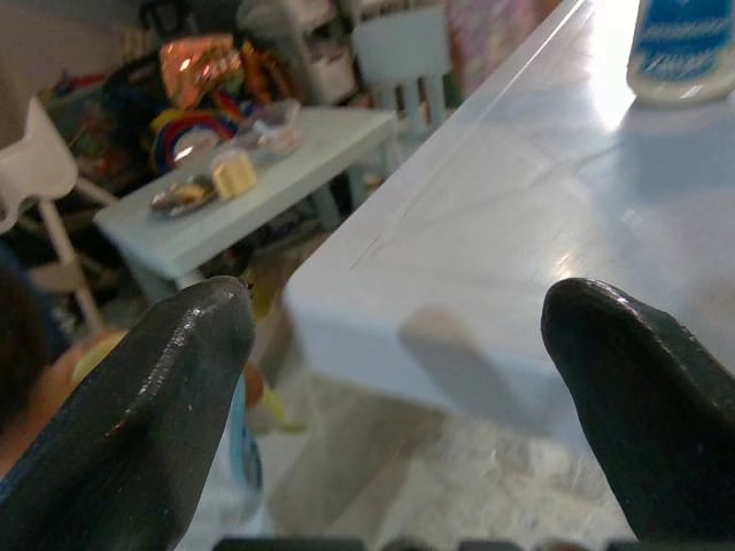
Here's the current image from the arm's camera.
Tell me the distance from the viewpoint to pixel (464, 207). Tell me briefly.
Roughly 24.1 centimetres from the viewpoint.
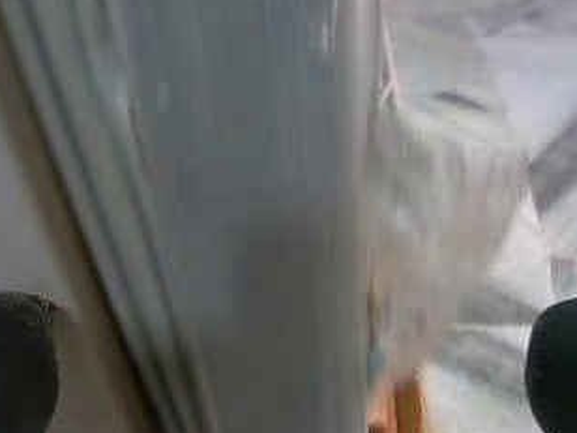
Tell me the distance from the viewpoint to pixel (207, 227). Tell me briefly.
Roughly 9.7 centimetres from the viewpoint.
